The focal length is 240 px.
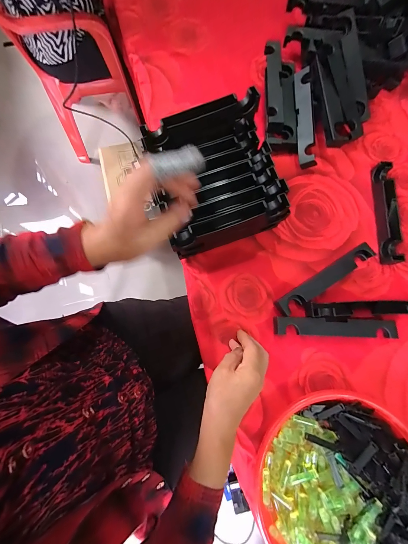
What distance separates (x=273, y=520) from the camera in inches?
12.83

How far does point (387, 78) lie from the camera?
1.669 ft

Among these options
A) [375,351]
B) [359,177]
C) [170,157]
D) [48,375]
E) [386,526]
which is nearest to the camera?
[170,157]

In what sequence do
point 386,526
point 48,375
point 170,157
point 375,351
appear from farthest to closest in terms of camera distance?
point 375,351 > point 386,526 > point 48,375 > point 170,157

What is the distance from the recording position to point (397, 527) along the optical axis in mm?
297

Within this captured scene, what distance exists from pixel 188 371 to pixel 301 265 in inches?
12.53

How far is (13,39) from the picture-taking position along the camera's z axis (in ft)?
2.00

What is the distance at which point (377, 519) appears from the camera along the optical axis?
31.0 cm

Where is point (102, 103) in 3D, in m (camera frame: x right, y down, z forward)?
(-0.437, -0.721, 1.015)

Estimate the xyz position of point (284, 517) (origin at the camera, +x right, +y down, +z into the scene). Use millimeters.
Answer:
(111, 338, 326)

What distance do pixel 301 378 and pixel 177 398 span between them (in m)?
0.26

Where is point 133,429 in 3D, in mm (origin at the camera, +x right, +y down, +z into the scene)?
(-103, 231, 347)

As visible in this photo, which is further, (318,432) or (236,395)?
(318,432)

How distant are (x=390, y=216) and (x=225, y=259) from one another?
0.31m

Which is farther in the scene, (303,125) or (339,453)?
(303,125)

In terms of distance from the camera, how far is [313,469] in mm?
337

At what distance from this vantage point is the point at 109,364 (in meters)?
0.38

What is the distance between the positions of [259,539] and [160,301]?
1.01 metres

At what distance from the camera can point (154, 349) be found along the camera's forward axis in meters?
0.51

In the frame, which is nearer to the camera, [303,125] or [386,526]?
[386,526]

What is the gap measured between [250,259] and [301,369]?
20.5 cm

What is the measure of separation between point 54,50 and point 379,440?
1.08m

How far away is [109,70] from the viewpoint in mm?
694
